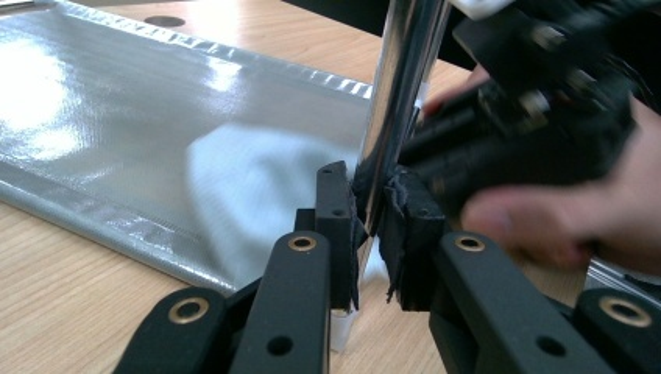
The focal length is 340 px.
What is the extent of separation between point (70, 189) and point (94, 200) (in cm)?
1.7

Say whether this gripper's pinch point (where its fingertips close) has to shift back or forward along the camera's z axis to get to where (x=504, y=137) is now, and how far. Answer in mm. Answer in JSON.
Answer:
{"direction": "forward", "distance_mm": 25}

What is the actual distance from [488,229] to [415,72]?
8.8cm

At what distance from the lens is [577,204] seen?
13.1 centimetres

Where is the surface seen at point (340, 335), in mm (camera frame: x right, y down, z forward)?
(5, 63, 142)

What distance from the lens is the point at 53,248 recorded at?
159 mm

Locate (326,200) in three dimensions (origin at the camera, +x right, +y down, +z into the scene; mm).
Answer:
(-1, 4, 86)

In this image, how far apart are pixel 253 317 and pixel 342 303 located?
0.034m

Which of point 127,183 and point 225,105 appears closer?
point 127,183

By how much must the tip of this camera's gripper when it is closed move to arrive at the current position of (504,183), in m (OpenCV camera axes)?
(0.062, -0.008, 0.028)

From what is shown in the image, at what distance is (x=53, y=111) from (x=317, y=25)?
0.383 m

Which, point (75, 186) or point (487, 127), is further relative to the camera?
point (75, 186)

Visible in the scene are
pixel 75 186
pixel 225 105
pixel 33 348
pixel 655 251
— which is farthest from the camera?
pixel 225 105

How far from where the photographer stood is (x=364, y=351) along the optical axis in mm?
142

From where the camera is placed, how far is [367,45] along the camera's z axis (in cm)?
47.5

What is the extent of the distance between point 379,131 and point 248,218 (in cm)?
12.3

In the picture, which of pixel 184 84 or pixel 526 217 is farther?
pixel 184 84

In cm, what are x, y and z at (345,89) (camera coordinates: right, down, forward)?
(1.7, -9.9, 34.6)

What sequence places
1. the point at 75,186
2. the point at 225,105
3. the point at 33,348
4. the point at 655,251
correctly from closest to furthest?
the point at 33,348 < the point at 655,251 < the point at 75,186 < the point at 225,105

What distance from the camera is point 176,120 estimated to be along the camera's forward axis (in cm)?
25.7

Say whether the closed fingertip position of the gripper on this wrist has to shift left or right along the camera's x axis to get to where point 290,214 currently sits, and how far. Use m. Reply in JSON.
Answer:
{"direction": "left", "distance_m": 0.033}

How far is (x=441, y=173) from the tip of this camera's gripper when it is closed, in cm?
5.6

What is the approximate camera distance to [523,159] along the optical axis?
0.133 metres

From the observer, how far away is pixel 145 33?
1.273 feet

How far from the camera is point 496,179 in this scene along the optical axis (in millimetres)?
140

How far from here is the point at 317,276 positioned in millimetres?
64
